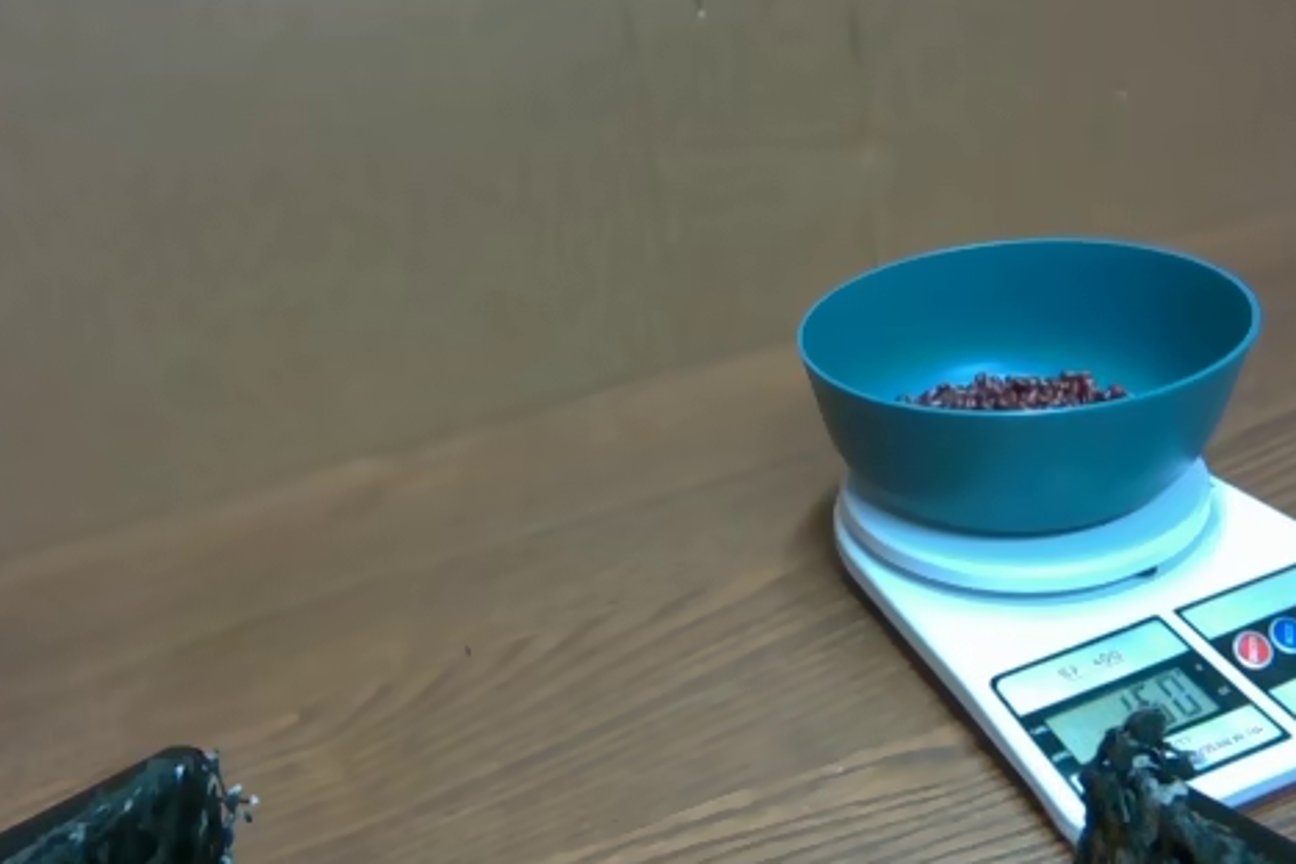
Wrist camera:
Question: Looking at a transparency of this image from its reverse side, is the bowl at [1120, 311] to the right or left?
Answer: Left

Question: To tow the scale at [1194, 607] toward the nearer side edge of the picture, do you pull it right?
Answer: Yes

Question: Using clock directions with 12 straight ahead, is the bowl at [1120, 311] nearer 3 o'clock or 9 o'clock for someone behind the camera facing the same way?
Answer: 3 o'clock

